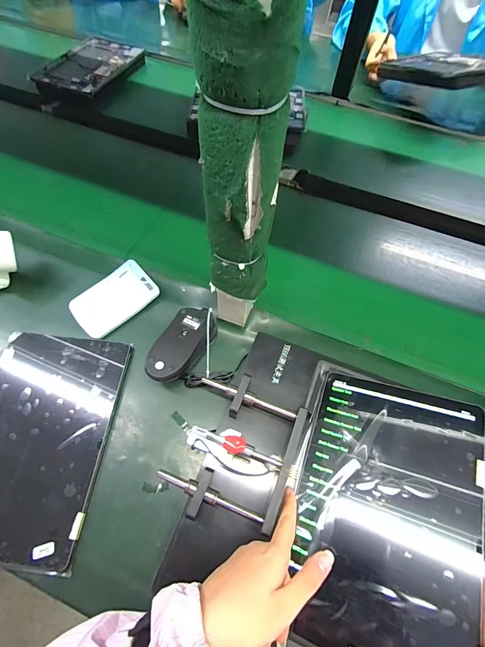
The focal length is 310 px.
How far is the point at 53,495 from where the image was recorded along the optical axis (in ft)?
1.156

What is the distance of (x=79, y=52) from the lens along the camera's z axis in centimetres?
82.5

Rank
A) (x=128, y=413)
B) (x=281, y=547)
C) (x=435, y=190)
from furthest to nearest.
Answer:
(x=435, y=190), (x=128, y=413), (x=281, y=547)

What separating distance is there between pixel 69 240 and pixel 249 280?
37.9 cm

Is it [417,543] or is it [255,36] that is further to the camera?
[417,543]

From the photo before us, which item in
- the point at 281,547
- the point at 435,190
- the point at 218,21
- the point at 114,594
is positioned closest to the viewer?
the point at 218,21

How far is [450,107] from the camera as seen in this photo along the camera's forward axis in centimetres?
102.0

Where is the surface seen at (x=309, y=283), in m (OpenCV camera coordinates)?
(0.108, -0.065, 0.508)

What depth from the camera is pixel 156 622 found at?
23.7cm

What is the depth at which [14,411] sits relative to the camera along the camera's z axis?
0.390 m

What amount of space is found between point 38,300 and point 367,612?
0.553m

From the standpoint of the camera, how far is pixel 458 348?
47.3 centimetres

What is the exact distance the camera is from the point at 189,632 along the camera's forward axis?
222 millimetres

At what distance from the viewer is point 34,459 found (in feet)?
1.210

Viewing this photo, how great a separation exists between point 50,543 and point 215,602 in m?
0.204

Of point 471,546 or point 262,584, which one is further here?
point 471,546

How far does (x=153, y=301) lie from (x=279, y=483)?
301mm

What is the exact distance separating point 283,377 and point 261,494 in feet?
0.460

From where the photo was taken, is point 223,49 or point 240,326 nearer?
point 223,49

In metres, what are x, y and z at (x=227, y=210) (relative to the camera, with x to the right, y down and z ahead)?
(-0.012, -0.094, 0.261)

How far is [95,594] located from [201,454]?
6.44 inches

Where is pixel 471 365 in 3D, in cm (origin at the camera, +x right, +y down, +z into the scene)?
(33.6, 6.2, 45.9)

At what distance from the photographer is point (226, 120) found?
20.3 centimetres
